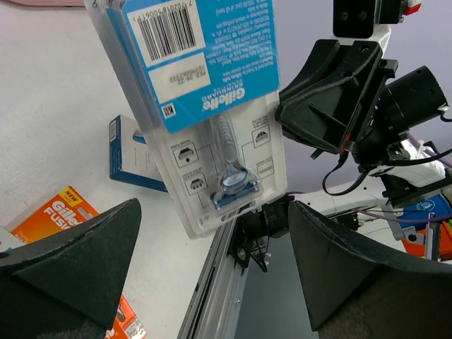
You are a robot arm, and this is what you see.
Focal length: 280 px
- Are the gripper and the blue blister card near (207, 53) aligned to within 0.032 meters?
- Nope
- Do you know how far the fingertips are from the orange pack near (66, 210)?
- 0.278 meters
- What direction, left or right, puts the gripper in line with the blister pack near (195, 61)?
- Left
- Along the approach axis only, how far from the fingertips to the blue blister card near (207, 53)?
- 0.063 meters
